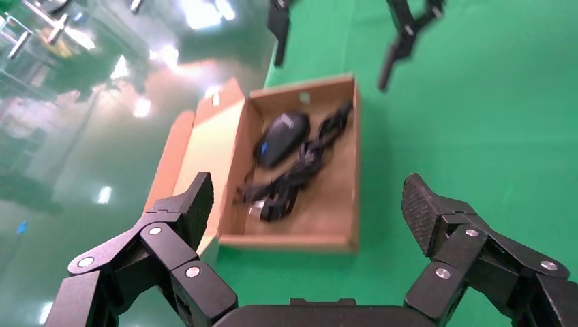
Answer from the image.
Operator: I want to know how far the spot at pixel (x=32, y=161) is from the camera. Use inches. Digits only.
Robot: 31
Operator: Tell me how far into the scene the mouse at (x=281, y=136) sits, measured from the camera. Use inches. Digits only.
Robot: 17
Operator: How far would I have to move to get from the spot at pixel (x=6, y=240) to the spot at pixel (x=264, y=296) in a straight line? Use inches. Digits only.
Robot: 27
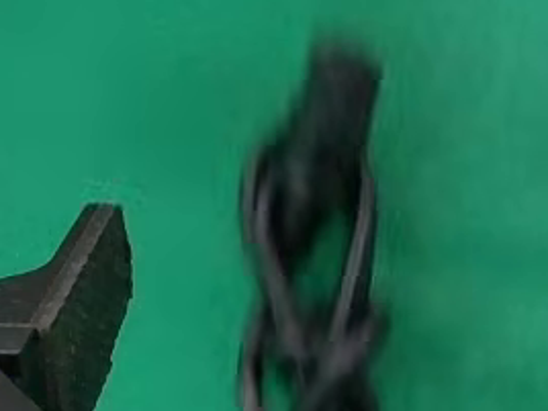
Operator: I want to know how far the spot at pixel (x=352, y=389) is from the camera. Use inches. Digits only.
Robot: 9
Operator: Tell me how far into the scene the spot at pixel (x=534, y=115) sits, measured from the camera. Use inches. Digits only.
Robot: 10
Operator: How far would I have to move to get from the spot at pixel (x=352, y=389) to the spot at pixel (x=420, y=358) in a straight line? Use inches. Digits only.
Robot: 1
